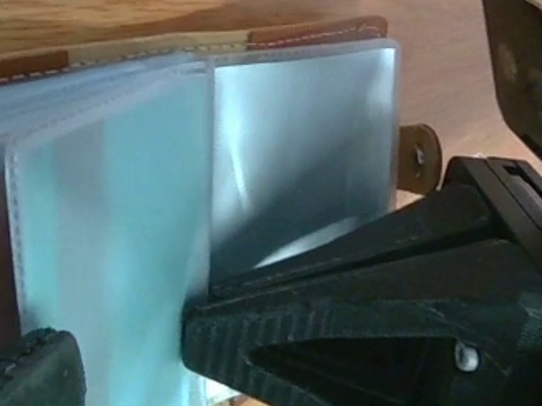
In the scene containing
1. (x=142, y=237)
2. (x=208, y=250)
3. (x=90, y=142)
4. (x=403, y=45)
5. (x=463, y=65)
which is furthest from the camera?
(x=463, y=65)

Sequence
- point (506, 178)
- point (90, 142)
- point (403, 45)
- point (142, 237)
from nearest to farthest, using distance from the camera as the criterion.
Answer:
point (90, 142), point (142, 237), point (506, 178), point (403, 45)

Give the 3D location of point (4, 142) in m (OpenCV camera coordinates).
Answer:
(-0.038, -0.009, 0.096)

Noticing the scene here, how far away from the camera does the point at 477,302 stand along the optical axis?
0.14m

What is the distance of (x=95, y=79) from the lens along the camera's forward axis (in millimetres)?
118

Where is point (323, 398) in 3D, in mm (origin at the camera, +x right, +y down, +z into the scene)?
(13, 46, 157)

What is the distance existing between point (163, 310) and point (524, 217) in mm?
90

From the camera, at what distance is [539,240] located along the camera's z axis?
0.494ft

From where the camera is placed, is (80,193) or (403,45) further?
(403,45)

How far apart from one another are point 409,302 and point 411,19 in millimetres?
121

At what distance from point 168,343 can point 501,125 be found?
0.835 ft

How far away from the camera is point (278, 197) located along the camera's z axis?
0.17 metres

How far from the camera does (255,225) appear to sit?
0.16 metres

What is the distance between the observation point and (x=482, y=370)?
141 mm

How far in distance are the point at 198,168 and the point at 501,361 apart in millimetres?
77

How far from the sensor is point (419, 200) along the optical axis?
0.17m

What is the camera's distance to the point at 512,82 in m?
0.15

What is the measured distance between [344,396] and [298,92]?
7.5 centimetres

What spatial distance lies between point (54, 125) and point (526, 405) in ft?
0.38

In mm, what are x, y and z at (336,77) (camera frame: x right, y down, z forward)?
(17, -33, 167)

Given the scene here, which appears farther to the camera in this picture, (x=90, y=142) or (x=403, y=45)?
(x=403, y=45)

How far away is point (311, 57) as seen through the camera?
0.16 m

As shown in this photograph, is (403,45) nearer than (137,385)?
No
